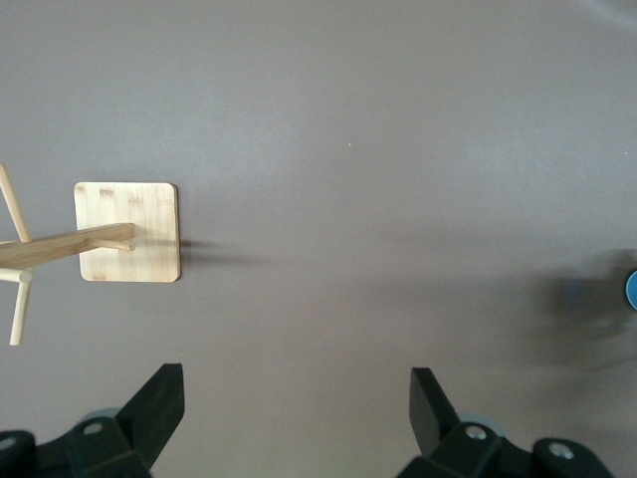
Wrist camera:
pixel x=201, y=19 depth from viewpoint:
57.4cm
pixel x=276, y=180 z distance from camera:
60.9cm
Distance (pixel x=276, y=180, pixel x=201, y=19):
26.4cm
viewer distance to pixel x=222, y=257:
62.7cm
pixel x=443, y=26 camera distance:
57.4cm
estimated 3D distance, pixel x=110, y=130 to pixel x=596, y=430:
95.4cm
